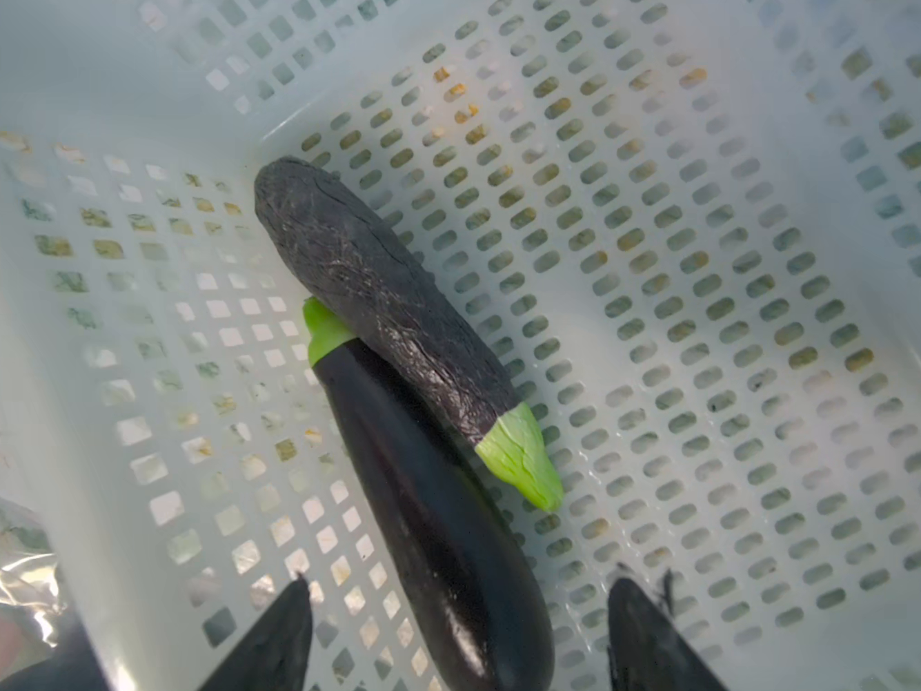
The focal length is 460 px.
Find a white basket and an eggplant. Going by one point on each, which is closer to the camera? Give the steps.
White basket: at (726, 169), depth ≈ 18.0 cm
Eggplant: at (464, 574), depth ≈ 15.7 cm
Compare the depths: 15.7 < 18.0
Closer to the camera: eggplant
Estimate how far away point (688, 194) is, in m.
0.18
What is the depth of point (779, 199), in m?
0.18
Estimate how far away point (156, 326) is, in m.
0.14
